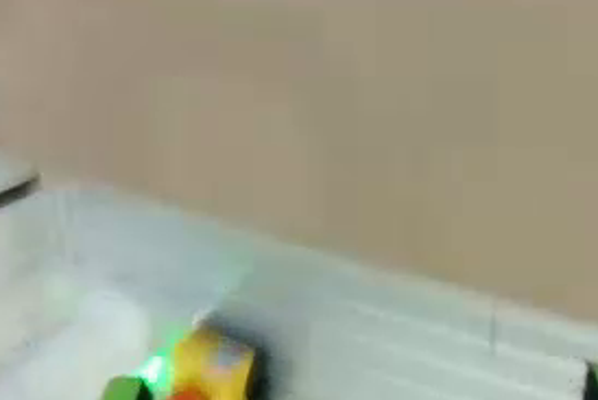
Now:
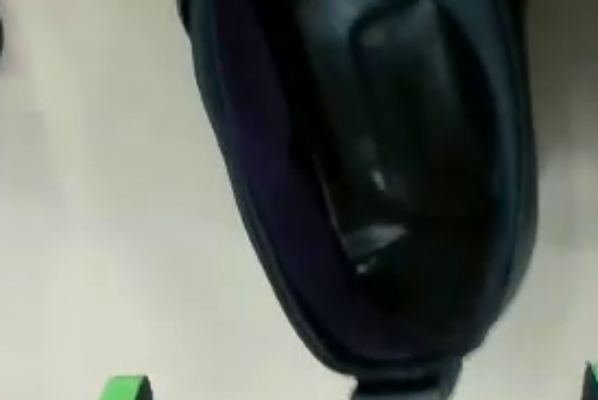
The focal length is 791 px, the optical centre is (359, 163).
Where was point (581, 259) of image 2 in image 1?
out of view
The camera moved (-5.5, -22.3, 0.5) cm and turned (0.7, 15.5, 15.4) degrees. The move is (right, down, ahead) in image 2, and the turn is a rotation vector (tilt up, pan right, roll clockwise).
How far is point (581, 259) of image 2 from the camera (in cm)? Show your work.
In image 1: out of view, so can't triangulate
Estimated depth ≈ 26.0 cm
